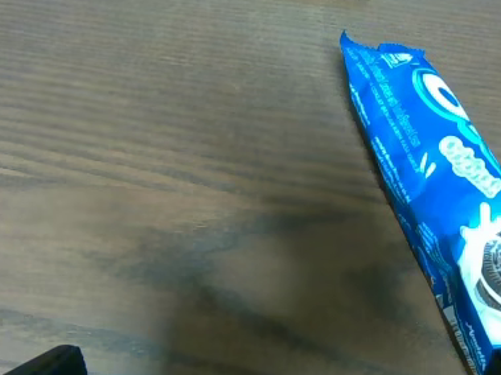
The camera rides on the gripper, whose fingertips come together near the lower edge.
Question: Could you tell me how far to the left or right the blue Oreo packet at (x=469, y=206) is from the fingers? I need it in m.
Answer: From here, 0.075m to the right.

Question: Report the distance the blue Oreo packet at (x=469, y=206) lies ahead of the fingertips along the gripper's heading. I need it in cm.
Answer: 8.4cm in the pointing direction.

